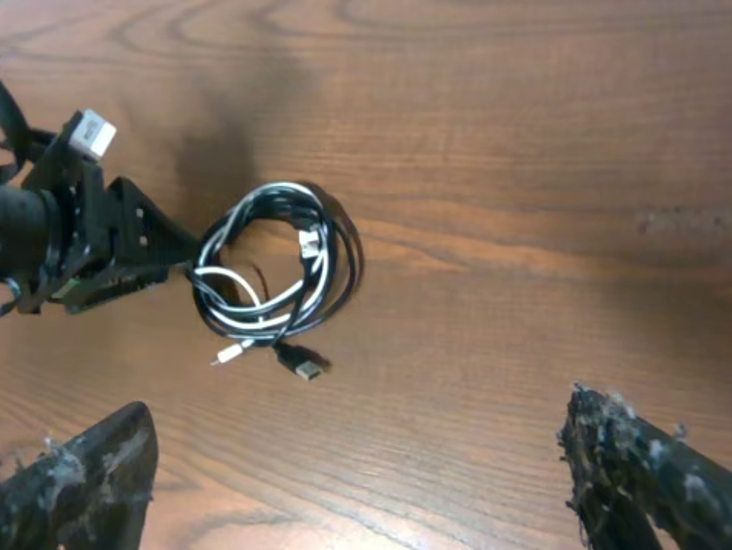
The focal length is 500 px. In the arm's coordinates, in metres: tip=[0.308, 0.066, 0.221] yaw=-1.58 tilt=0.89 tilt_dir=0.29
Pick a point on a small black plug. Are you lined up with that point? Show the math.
Small black plug: at (298, 358)
Going straight down, the gripper lands at: (480, 478)
Error right in the image ≈ -0.117 m
Error up in the image ≈ 0.079 m
Image right, in the arm's axes = (cos(yaw), sin(yaw)) = (cos(-1.58), sin(-1.58)) = (-0.009, -1.000)
Image up, in the arm's axes = (-sin(yaw), cos(yaw)) = (1.000, -0.009)
Move = error right × image right + error up × image up = -0.117 × (-0.009, -1.000) + 0.079 × (1.000, -0.009) = (0.080, 0.116) m
New position = tip + move = (0.308, 0.066) + (0.080, 0.116) = (0.388, 0.182) m
Distance to move = √(0.080² + 0.116²) = 0.141 m
Lined up (within 0.02 m)? 0.141 ≥ 0.02, so no
